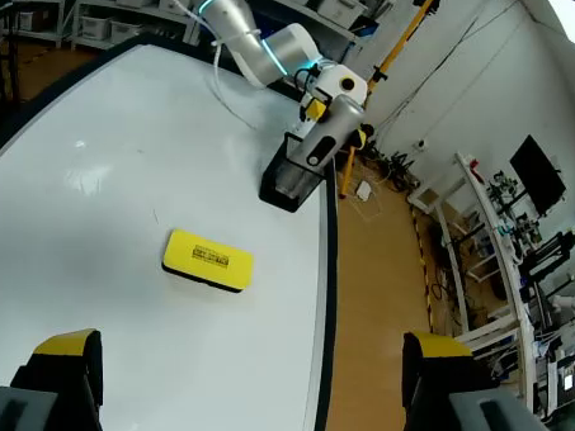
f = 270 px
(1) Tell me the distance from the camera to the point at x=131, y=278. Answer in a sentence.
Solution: The camera is 26.9 cm from the point at x=131, y=278.
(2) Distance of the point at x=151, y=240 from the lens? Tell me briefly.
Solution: Estimated at 30.9 cm.
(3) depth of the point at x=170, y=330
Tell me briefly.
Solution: Roughly 26.0 cm from the viewpoint.
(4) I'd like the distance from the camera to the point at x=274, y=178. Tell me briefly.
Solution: 44.0 cm, roughly.
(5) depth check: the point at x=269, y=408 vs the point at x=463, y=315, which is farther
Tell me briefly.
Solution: Looks like the point at x=463, y=315.
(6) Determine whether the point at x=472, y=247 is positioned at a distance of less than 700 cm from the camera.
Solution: Yes.
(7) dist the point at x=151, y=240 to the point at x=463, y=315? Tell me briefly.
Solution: Just about 226.5 cm.
